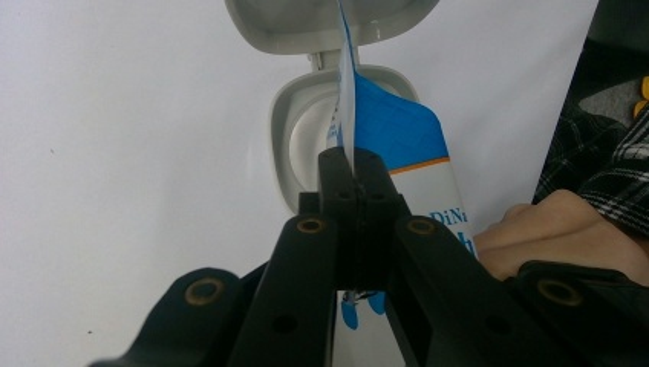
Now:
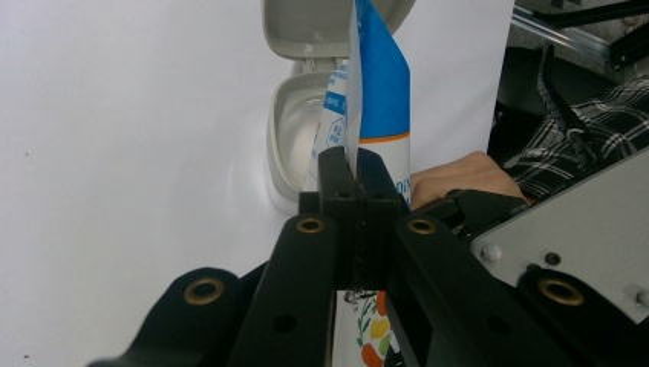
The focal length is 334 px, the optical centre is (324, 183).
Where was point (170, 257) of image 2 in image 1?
[199, 249]
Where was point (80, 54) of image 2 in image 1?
[79, 33]
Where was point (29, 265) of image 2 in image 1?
[76, 257]
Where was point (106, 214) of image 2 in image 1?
[134, 209]
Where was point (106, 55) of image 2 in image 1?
[105, 32]
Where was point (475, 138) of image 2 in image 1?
[547, 96]
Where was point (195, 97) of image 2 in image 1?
[205, 73]
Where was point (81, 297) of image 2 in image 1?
[125, 286]
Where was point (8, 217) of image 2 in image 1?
[50, 214]
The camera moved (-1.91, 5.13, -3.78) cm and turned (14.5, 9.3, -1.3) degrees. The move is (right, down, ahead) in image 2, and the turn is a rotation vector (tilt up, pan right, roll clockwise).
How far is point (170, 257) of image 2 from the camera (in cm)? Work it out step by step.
Same point in image 1: (199, 249)
Lens distortion: small
Without the rotation = (199, 249) rotated by (-14.5, -9.3, 1.3) degrees = (114, 350)
Parallax in y = 350 - 257 = 93 px
Pixels from centre = 350 - 183 = 167 px
Depth = (focal length * move down - pixels from centre * move ahead) / parallax = (334 * 5.13 - 167 * (-3.78)) / 93 = (1713.42 - (-631.26)) / 93 = 2344.68 / 93 = 25.2 cm
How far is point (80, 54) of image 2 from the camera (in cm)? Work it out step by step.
Same point in image 1: (79, 33)
Lens distortion: small
Without the rotation = (79, 33) rotated by (-14.5, -9.3, 1.3) degrees = (14, 106)
Parallax in x = 14 - 80 = -66 px
Pixels from centre = 14 - 324 = -310 px
Depth = (focal length * move right - pixels from centre * move ahead) / parallax = (334 * (-1.91) - (-310) * (-3.78)) / (-66) = (-637.94 - 1171.8) / (-66) = -1809.74 / (-66) = 27.4 cm
